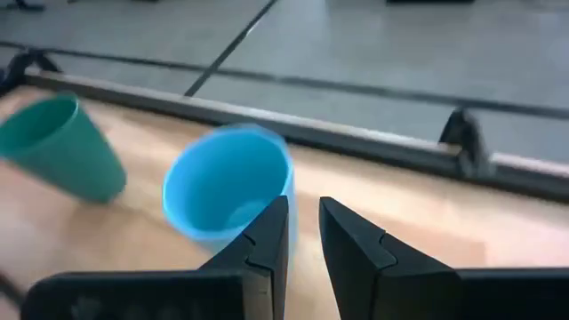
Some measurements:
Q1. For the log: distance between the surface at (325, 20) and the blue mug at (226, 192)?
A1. About 224 cm apart.

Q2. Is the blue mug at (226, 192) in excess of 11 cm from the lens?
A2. yep

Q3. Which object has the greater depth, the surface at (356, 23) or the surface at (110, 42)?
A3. The surface at (110, 42) is deeper.

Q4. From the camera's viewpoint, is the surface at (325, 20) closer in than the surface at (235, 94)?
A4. nope

